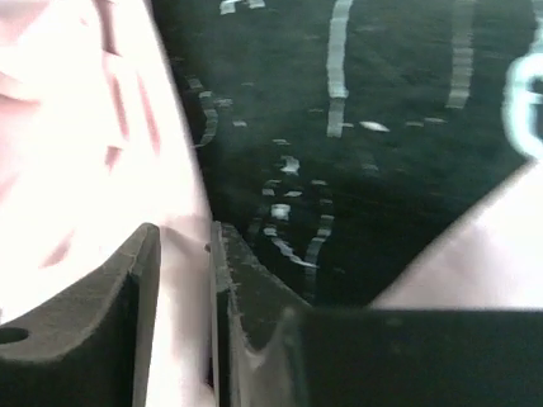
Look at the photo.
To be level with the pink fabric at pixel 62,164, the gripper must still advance 0.7 inches.
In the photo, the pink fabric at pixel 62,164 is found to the left of the gripper.
